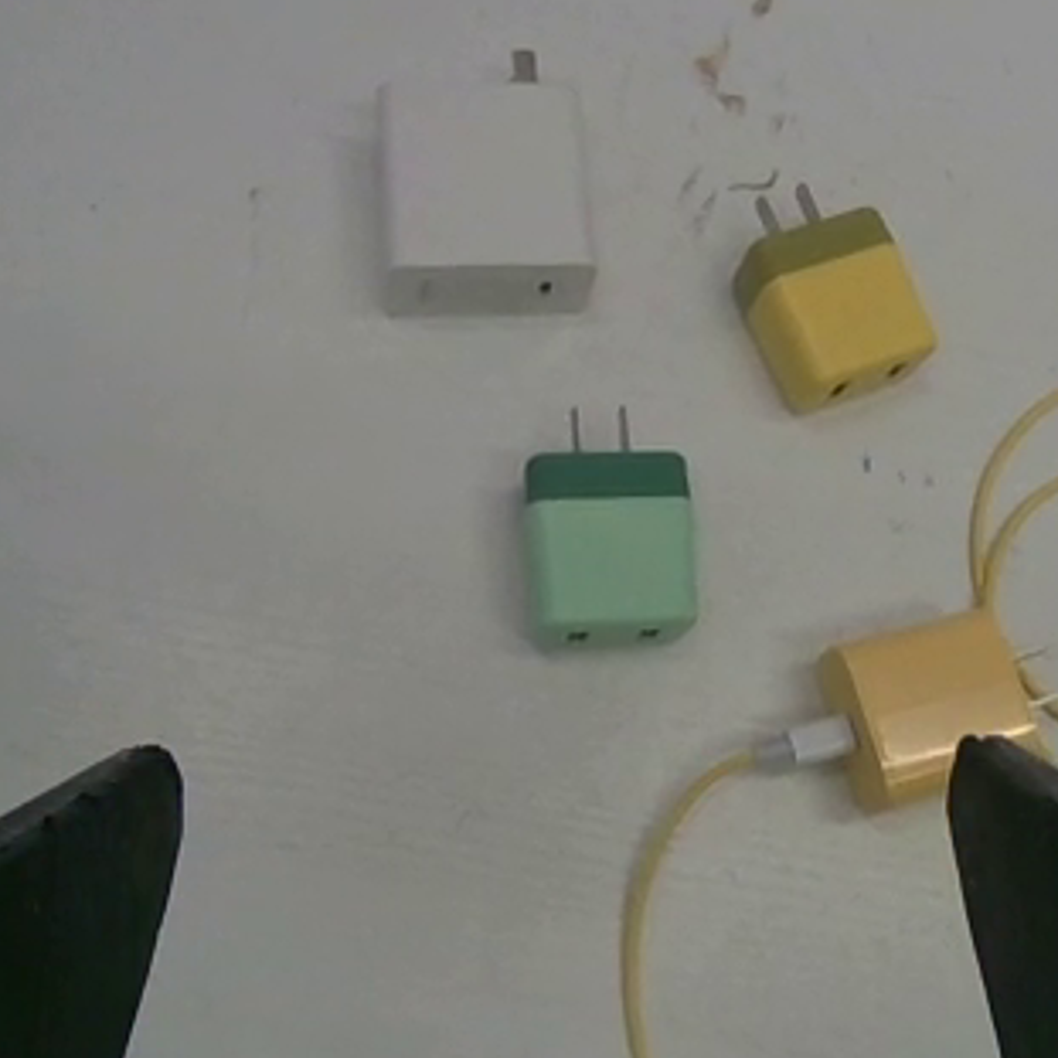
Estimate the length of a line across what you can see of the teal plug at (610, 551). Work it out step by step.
True span ≈ 4.7 cm
Endpoints: (604, 452), (616, 646)
Span in pixels = √((616 - 604)² + (646 - 452)²) = 194 px
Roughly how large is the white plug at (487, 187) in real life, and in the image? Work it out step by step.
True span ≈ 6.2 cm
Endpoints: (485, 84), (490, 312)
Span in pixels = √((490 - 485)² + (312 - 84)²) = 228 px
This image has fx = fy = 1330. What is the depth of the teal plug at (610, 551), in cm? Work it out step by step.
Distance = focal length × true span / span in pixels = 1330 × 4.7 / 194 = 32.2 cm
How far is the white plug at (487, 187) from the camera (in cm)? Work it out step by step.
Distance = focal length × true span / span in pixels = 1330 × 6.2 / 228 = 36.2 cm
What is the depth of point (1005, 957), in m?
0.128
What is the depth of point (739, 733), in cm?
34.0
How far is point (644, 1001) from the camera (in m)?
0.316
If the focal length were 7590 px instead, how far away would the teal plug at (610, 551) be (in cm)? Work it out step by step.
Distance = focal length × true span / span in pixels = 7590 × 4.7 / 194 = 183.9 cm
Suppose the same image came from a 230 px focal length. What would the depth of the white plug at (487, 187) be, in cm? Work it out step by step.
Distance = focal length × true span / span in pixels = 230 × 6.2 / 228 = 6.3 cm
